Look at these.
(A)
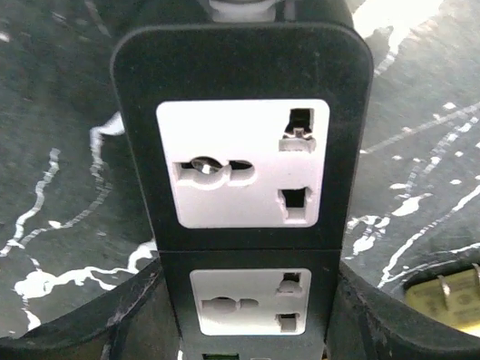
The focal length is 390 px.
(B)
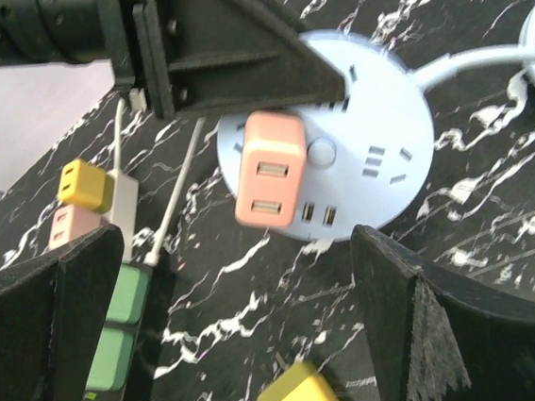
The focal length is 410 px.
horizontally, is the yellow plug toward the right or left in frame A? right
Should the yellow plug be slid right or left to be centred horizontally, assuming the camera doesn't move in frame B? right
